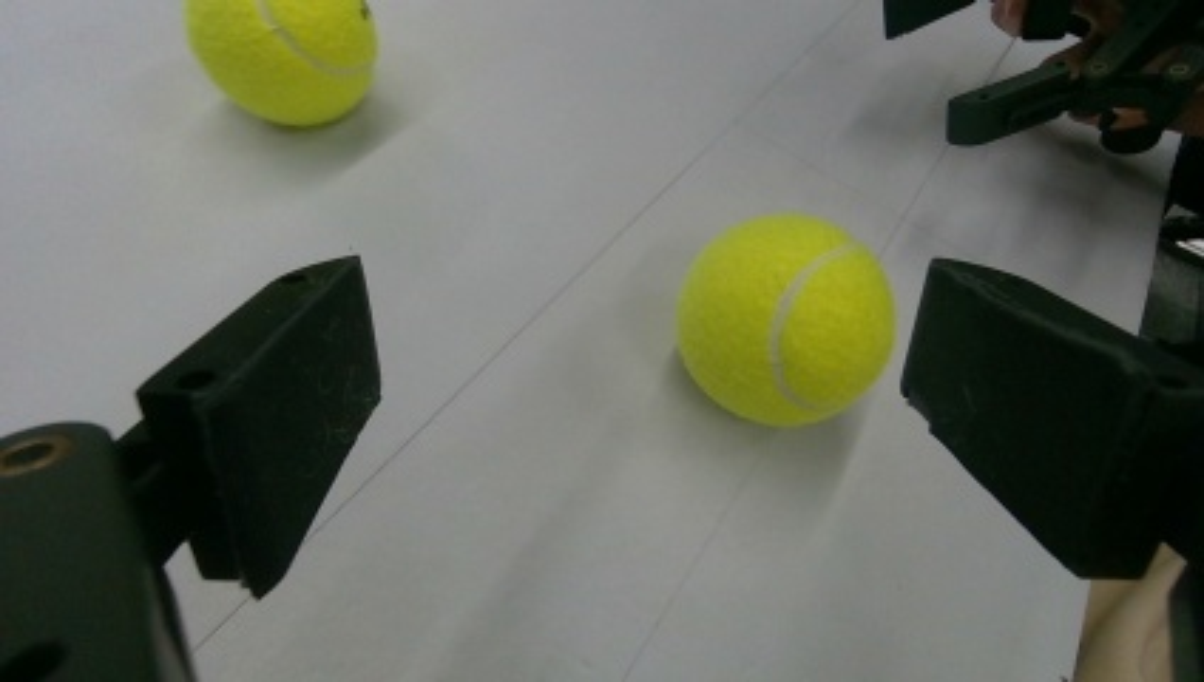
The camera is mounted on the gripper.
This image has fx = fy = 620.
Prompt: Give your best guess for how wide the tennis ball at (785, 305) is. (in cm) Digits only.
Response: 6.2

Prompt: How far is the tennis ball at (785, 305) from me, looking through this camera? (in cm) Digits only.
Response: 16.8

